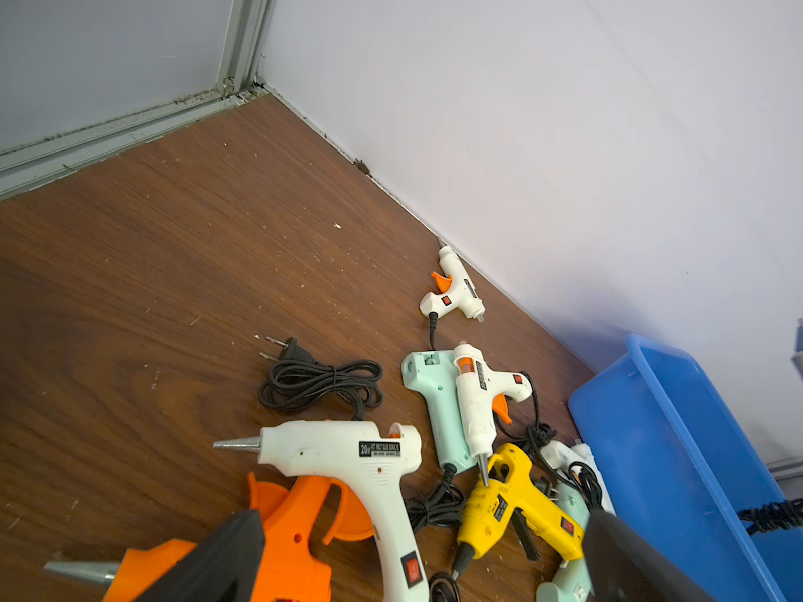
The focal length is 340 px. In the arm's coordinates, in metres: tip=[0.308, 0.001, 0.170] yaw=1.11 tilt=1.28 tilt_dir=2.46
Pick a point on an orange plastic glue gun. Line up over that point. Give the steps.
Orange plastic glue gun: pixel (294, 543)
Spot straight below the gripper: (250, 585)
Gap right in the image ~ 0.013 m
Gap up in the image ~ 0.017 m
Image right, in the arm's axes = (cos(yaw), sin(yaw)) = (cos(1.11), sin(1.11)) = (0.445, 0.896)
Image up, in the arm's axes = (-sin(yaw), cos(yaw)) = (-0.896, 0.445)
Move = gap right * image right + gap up * image up = 0.013 * (0.445, 0.896) + 0.017 * (-0.896, 0.445) = (-0.009, 0.019) m
Target = tip + move = (0.308, 0.001) + (-0.009, 0.019) = (0.299, 0.020) m
Length of the move = sqrt((-0.009)**2 + 0.019**2) = 0.021 m
Lined up before the move (within 0.02 m)? 0.021 >= 0.02, so no
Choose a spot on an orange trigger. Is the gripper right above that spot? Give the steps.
Orange trigger: pixel (352, 516)
Spot straight below the gripper: (250, 585)
Gap right in the image ~ 0.041 m
Gap up in the image ~ 0.033 m
Image right, in the arm's axes = (cos(yaw), sin(yaw)) = (cos(1.11), sin(1.11)) = (0.445, 0.896)
Image up, in the arm's axes = (-sin(yaw), cos(yaw)) = (-0.896, 0.445)
Move = gap right * image right + gap up * image up = 0.041 * (0.445, 0.896) + 0.033 * (-0.896, 0.445) = (-0.011, 0.051) m
Target = tip + move = (0.308, 0.001) + (-0.011, 0.051) = (0.297, 0.052) m
Length of the move = sqrt((-0.011)**2 + 0.051**2) = 0.052 m
Lined up (within 0.02 m)? 0.052 >= 0.02, so no
